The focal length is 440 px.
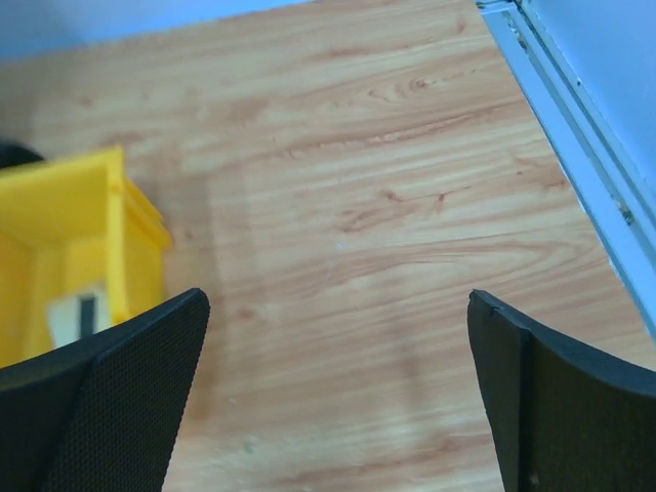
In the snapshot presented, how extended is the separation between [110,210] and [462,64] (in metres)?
0.32

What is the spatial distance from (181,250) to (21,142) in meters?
0.21

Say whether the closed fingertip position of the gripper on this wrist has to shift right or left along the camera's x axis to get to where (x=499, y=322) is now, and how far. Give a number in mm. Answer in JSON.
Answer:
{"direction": "right", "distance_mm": 42}

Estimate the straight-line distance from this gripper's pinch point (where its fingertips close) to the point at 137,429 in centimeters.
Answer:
6.9

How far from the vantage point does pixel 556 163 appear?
0.34 meters

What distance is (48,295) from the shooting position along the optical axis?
1.104 feet

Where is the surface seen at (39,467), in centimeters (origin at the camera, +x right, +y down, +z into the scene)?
(-4.6, 3.6, 7.4)

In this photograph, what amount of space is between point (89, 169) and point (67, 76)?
0.23 metres

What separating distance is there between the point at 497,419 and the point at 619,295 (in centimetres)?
22.8

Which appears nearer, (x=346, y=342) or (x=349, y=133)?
(x=346, y=342)

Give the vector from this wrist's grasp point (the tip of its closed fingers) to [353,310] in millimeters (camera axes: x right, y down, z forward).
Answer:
(15, 26, 156)

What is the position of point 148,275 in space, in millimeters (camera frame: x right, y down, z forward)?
(-122, 20, 308)

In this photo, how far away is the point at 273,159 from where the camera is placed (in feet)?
1.23

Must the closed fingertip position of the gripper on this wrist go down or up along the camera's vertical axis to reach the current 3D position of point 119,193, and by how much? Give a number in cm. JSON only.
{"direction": "up", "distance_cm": 5.1}

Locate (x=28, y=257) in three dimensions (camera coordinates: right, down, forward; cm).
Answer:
(-22.6, 0.9, 34.5)

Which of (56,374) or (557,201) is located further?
(557,201)

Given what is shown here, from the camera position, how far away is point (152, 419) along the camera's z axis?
112 millimetres

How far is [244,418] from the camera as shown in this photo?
282 mm

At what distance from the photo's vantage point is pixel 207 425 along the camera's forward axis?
0.927ft

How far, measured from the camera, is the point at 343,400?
0.28 m

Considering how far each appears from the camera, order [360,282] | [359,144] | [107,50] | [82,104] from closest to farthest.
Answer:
[360,282] < [359,144] < [82,104] < [107,50]

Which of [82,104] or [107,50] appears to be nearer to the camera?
[82,104]

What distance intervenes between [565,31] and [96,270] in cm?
48.3

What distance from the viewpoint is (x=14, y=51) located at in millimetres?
473

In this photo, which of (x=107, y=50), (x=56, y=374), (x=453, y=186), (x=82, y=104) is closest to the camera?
(x=56, y=374)

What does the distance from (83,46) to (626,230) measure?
54.6 centimetres

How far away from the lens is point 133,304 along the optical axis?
26.2cm
